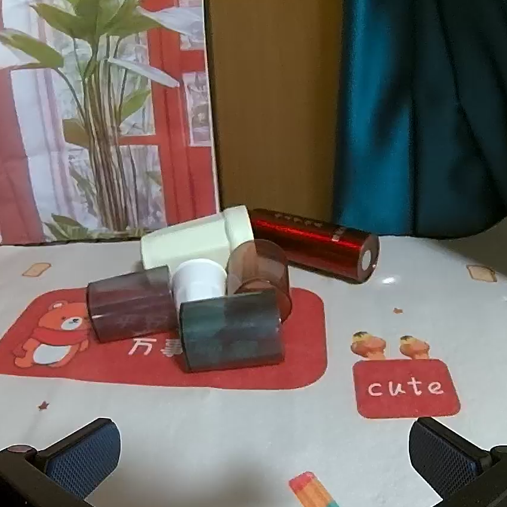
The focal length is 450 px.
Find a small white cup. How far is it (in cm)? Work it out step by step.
Pixel: (197, 279)
Edge pixels: (171, 289), (225, 271)
Size in the image = √((225 − 171)² + (289 − 271)²) = 57 px
Real size ≈ 6.1 cm
Depth = focal length × real size / size in the image = 450 × 6.1 / 57 = 48.2 cm
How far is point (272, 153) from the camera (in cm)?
70.4
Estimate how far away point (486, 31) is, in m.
0.373
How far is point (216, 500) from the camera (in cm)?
29.6
